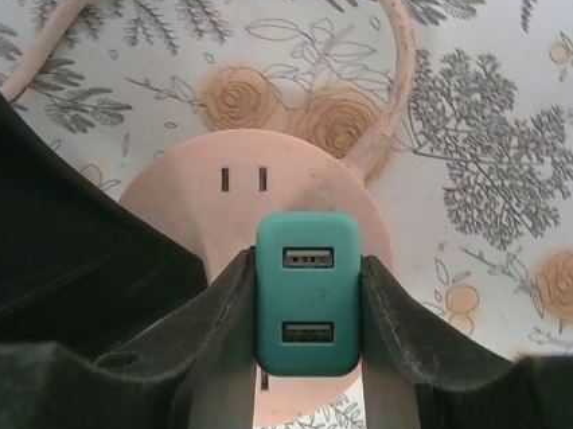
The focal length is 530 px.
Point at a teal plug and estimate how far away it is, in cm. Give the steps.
Pixel: (307, 250)
Edges: (308, 213), (308, 375)
Span in the image = 375 − 213 = 162 px
Actual span ≈ 3.9 cm
Distance = focal length × actual span ÷ span in the image = 530 × 3.9 ÷ 162 = 12.8 cm
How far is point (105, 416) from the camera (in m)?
0.041
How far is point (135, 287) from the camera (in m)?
0.150
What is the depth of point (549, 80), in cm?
20.4
